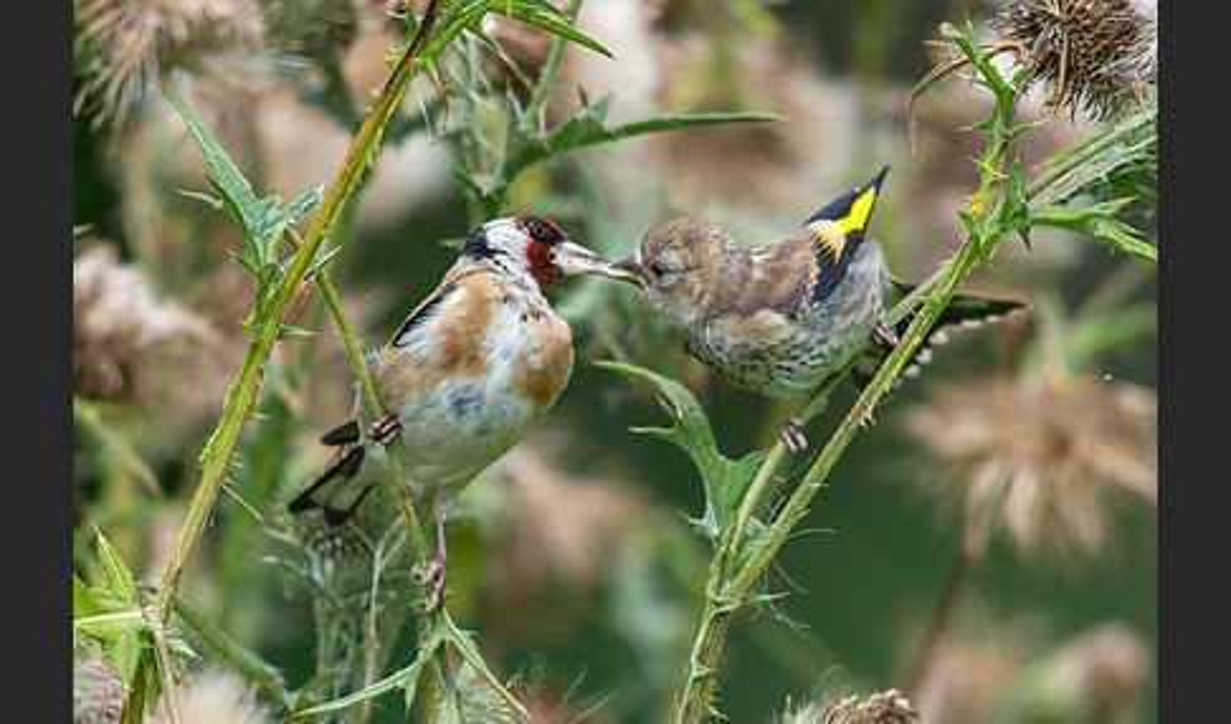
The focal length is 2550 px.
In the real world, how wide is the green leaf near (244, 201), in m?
0.02
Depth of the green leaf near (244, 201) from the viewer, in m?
0.55
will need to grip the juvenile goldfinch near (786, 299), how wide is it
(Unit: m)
0.06
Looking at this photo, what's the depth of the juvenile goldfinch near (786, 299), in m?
0.65
